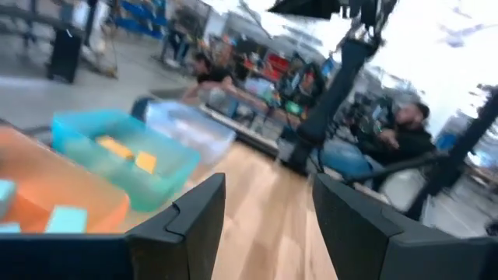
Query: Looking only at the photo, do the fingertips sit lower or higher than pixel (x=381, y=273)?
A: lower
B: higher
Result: B
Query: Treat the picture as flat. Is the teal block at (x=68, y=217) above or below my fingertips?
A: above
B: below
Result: B
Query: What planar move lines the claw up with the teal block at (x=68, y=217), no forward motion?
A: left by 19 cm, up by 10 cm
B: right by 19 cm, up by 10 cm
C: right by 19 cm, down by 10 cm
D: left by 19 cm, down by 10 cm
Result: D
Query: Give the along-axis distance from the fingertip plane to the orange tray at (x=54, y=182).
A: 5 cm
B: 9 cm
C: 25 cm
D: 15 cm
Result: D
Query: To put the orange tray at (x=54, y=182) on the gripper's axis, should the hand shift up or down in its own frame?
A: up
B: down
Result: B
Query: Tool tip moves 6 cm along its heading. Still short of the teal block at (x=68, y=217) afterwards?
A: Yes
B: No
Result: A
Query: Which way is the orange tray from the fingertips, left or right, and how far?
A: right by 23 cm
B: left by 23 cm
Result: B
